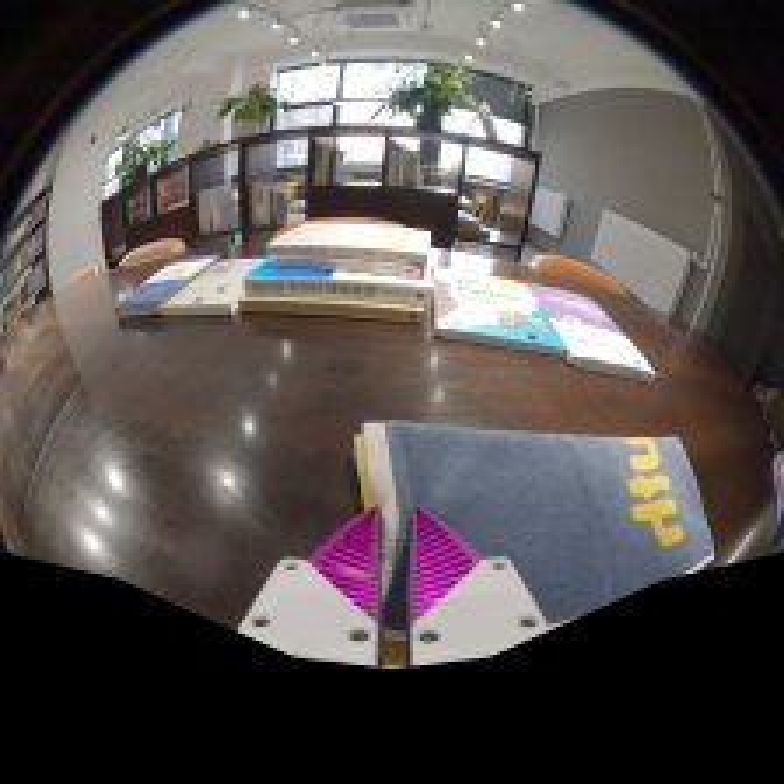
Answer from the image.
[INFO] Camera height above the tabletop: 188 mm
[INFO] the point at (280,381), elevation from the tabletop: 0 mm
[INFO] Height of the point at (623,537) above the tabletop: 17 mm
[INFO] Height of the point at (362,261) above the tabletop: 61 mm
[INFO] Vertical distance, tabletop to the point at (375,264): 59 mm
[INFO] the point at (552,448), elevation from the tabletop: 19 mm
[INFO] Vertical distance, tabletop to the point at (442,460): 20 mm
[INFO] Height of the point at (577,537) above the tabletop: 18 mm
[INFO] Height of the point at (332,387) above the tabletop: 0 mm
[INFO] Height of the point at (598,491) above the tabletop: 18 mm
